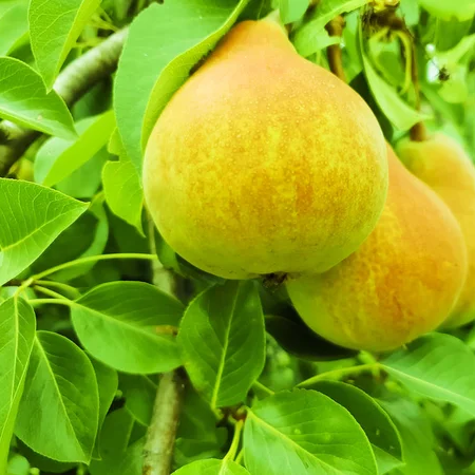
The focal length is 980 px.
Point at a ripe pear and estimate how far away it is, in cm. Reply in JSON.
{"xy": [264, 162], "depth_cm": 29.6}
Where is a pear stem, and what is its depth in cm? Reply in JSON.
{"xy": [336, 48], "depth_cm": 37.3}
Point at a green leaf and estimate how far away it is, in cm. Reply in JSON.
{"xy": [448, 376], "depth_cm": 38.6}
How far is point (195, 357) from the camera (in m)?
0.356
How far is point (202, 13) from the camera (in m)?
0.328
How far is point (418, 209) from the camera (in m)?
0.356
